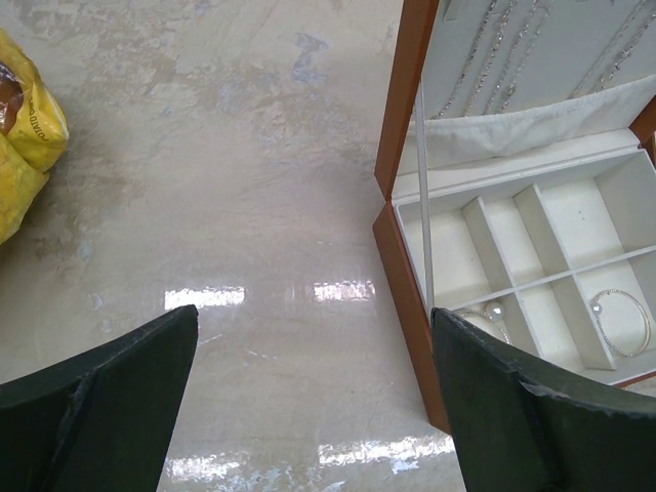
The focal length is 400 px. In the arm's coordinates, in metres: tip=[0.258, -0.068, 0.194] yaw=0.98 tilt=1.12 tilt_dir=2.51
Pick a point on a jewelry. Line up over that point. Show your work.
Jewelry: at (596, 306)
Where the gripper would land: (304, 340)
Error right in the picture ~ 0.256 m
Error up in the picture ~ 0.029 m
Picture right, in the arm's axes = (cos(yaw), sin(yaw)) = (cos(0.98), sin(0.98)) = (0.557, 0.830)
Picture up, in the arm's axes = (-sin(yaw), cos(yaw)) = (-0.830, 0.557)
Move = error right * picture right + error up * picture up = 0.256 * (0.557, 0.830) + 0.029 * (-0.830, 0.557) = (0.119, 0.229) m
Target = tip + move = (0.258, -0.068) + (0.119, 0.229) = (0.377, 0.161) m
Distance to move = sqrt(0.119**2 + 0.229**2) = 0.258 m
Already lined up (within 0.02 m)? 0.258 >= 0.02, so no
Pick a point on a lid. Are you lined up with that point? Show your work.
Lid: at (520, 76)
Where the gripper would land: (304, 340)
Error right in the picture ~ 0.129 m
Error up in the picture ~ 0.154 m
Picture right, in the arm's axes = (cos(yaw), sin(yaw)) = (cos(0.98), sin(0.98)) = (0.557, 0.830)
Picture up, in the arm's axes = (-sin(yaw), cos(yaw)) = (-0.830, 0.557)
Move = error right * picture right + error up * picture up = 0.129 * (0.557, 0.830) + 0.154 * (-0.830, 0.557) = (-0.056, 0.193) m
Target = tip + move = (0.258, -0.068) + (-0.056, 0.193) = (0.202, 0.125) m
Distance to move = sqrt((-0.056)**2 + 0.193**2) = 0.201 m
Lined up (within 0.02 m)? 0.201 >= 0.02, so no
